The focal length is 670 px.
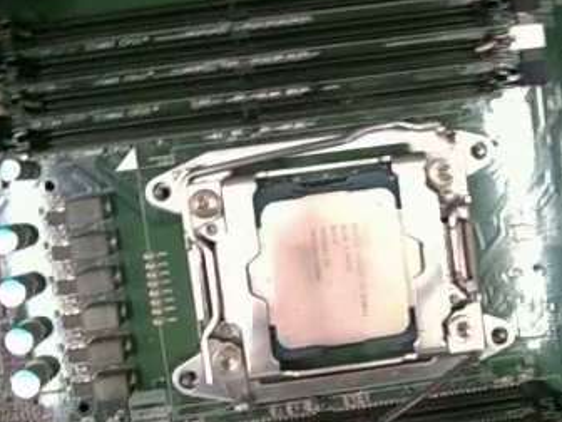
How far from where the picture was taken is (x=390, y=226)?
191 mm

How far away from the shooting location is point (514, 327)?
20.1cm

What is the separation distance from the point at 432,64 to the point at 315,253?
6.6cm

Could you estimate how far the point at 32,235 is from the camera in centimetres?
19.8

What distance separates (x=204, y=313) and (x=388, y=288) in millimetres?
54

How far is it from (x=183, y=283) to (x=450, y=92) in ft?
0.321

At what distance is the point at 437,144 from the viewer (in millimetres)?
195

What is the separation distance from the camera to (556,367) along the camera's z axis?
202 mm

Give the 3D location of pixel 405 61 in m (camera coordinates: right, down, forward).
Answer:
(0.037, -0.044, 0.194)

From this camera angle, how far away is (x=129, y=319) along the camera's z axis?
200mm

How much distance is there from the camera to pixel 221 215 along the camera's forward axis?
0.638 feet

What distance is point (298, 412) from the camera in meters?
0.200

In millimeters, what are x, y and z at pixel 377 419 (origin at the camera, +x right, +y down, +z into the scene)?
(29, 62, 198)

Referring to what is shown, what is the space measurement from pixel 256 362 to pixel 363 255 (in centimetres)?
4.4

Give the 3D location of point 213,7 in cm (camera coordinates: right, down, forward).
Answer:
(-1.9, -5.9, 19.2)

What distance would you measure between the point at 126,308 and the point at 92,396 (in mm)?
28

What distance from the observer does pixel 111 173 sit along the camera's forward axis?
197 millimetres

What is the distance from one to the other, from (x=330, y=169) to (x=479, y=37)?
0.059 metres
